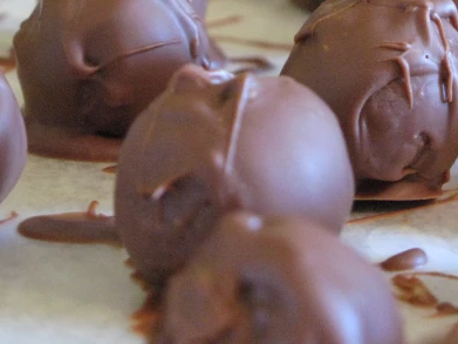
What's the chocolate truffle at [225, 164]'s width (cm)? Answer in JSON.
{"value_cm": 2.9}
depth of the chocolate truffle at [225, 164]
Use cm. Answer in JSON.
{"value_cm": 21.3}
